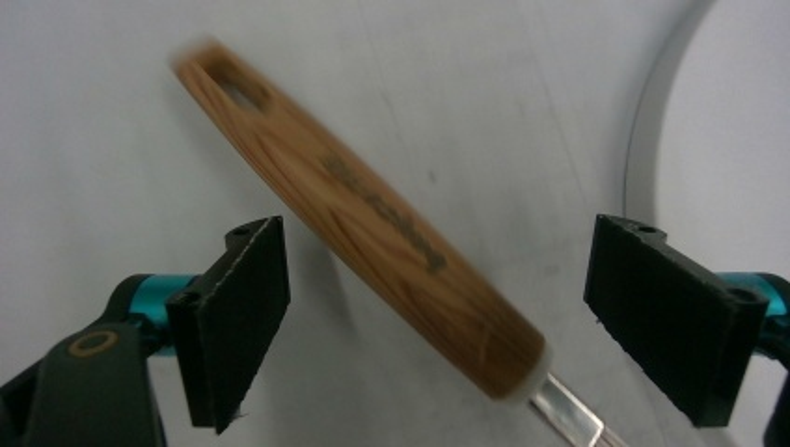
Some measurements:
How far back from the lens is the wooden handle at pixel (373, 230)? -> 9.3 centimeters.
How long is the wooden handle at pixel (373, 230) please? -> 11.5 centimeters.
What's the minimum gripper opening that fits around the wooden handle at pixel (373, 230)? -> 1.9 centimeters.
